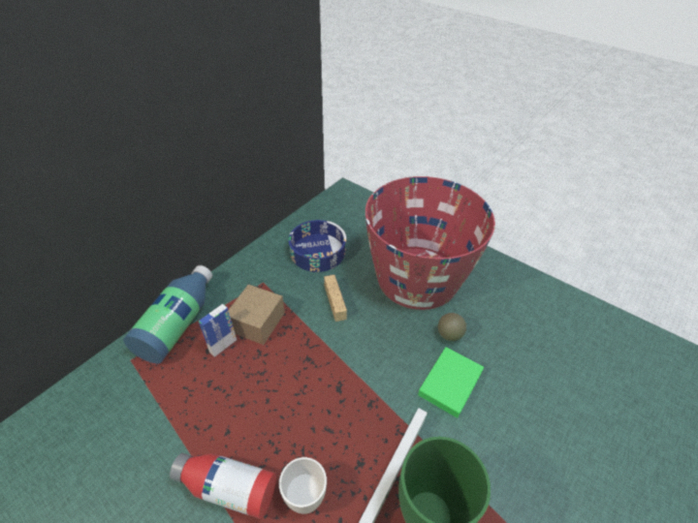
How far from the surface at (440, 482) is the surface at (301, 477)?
164 mm.
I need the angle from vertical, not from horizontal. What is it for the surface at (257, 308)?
90°.
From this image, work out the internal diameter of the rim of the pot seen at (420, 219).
190 mm.
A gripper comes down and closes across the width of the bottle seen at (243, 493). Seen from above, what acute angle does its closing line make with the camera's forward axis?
16°.
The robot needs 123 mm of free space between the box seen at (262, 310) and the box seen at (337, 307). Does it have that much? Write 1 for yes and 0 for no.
0
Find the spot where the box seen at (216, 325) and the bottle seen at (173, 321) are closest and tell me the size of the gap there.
44 mm.
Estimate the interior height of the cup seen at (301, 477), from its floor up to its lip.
38 mm.
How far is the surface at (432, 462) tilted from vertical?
7°.
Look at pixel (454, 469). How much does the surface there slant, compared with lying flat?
83°.
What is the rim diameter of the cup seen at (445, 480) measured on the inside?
81 mm.
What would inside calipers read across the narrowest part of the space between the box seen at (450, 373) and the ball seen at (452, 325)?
14 mm.
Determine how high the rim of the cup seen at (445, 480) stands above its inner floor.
113 mm.
